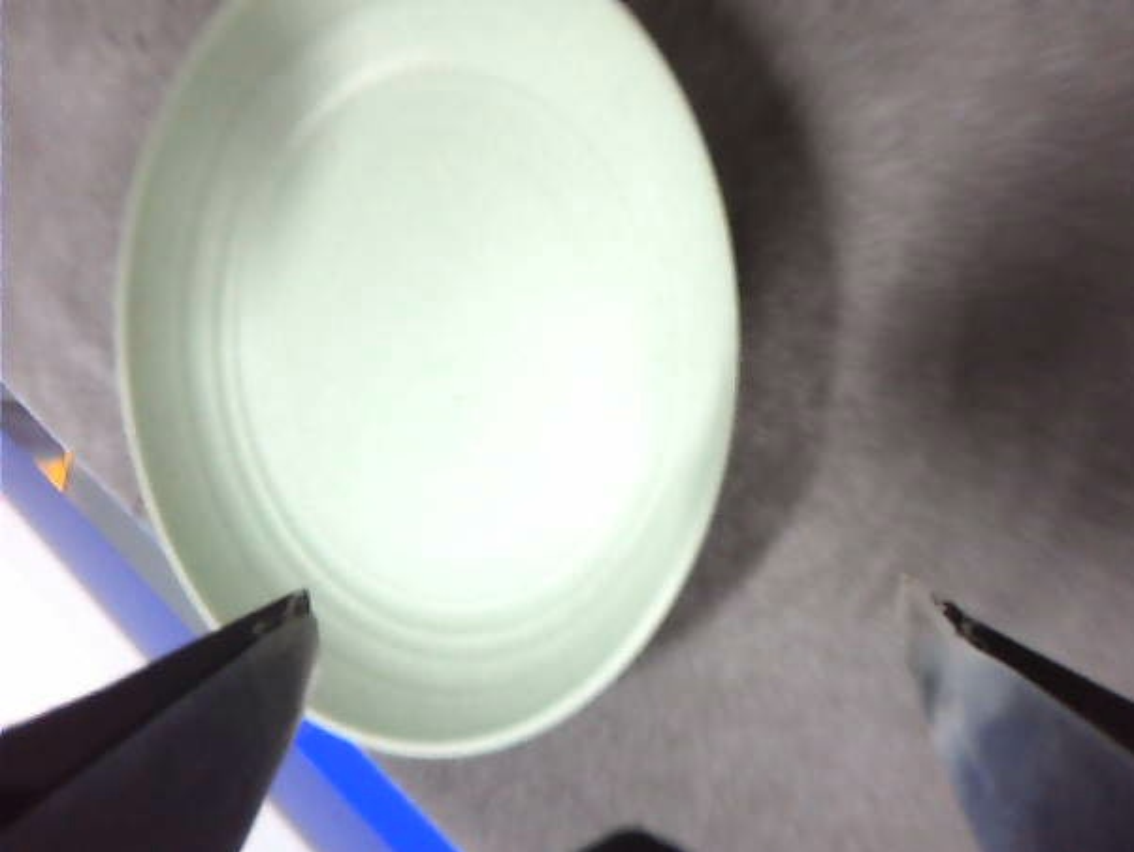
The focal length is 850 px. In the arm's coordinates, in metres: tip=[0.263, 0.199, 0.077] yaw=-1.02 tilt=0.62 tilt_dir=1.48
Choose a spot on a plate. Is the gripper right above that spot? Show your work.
Plate: at (413, 359)
Going straight down, the gripper lands at: (755, 563)
Error right in the image ≈ -0.096 m
Error up in the image ≈ 0.048 m
Image right, in the arm's axes = (cos(yaw), sin(yaw)) = (cos(-1.02), sin(-1.02)) = (0.523, -0.852)
Image up, in the arm's axes = (-sin(yaw), cos(yaw)) = (0.852, 0.523)
Move = error right × image right + error up × image up = -0.096 × (0.523, -0.852) + 0.048 × (0.852, 0.523) = (-0.009, 0.107) m
Target = tip + move = (0.263, 0.199) + (-0.009, 0.107) = (0.254, 0.306) m
Length of the move = √((-0.009)² + 0.107²) = 0.107 m
Lined up (within 0.02 m)? 0.107 ≥ 0.02, so no
